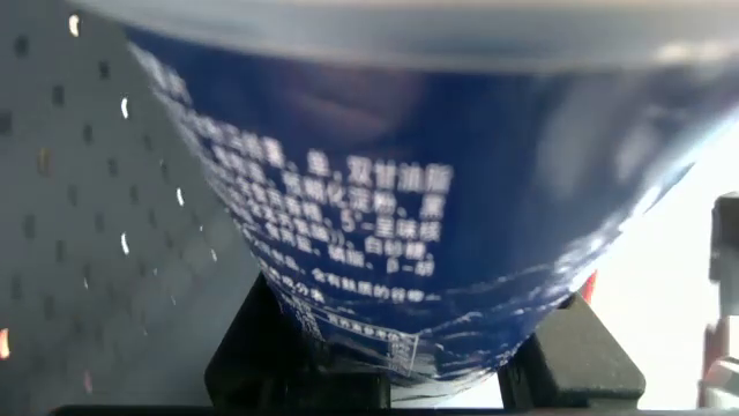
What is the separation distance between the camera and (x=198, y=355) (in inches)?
10.66

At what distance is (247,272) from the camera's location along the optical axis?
1.043 ft

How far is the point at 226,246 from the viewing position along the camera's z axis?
1.074ft

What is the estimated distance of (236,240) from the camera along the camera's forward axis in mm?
336

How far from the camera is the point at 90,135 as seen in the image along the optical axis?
0.202m

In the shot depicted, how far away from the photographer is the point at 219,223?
313 mm
